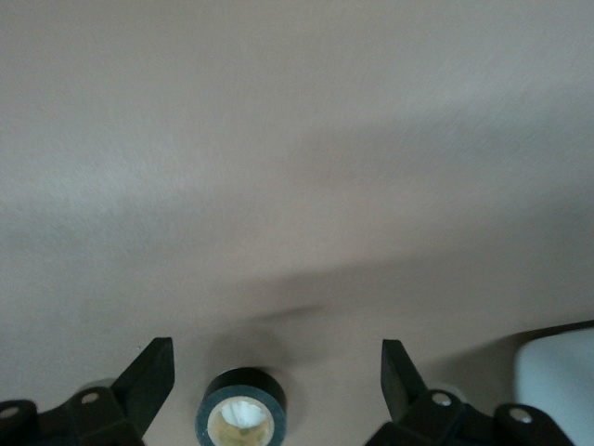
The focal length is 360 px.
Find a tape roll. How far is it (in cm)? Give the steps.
Pixel: (242, 413)
Edge pixels: (200, 406), (285, 406)
Size in the image = 285 - 200 = 85 px
Physical size ≈ 4.7 cm
Distance from the camera = focal length · physical size / size in the image = 360 · 4.7 / 85 = 19.9 cm
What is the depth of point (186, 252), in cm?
20.0
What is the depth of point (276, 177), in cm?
19.2
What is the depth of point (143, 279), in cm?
20.3
